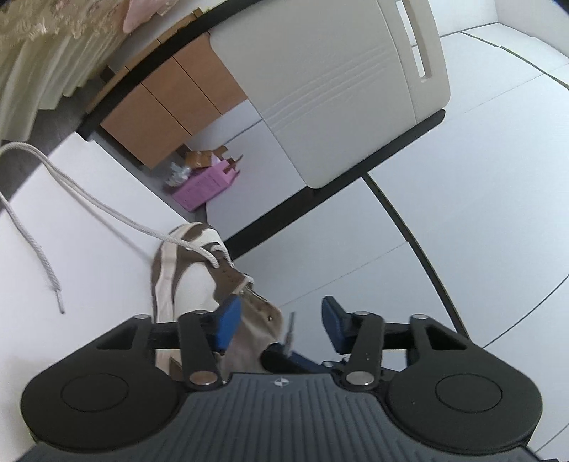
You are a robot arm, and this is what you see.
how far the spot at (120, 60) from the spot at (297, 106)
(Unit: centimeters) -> 117.2
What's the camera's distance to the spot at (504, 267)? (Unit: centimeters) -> 51.3
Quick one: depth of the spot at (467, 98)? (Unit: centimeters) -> 81.5
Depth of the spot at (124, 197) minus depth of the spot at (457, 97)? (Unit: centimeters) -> -56.2
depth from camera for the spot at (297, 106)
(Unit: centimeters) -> 32.5
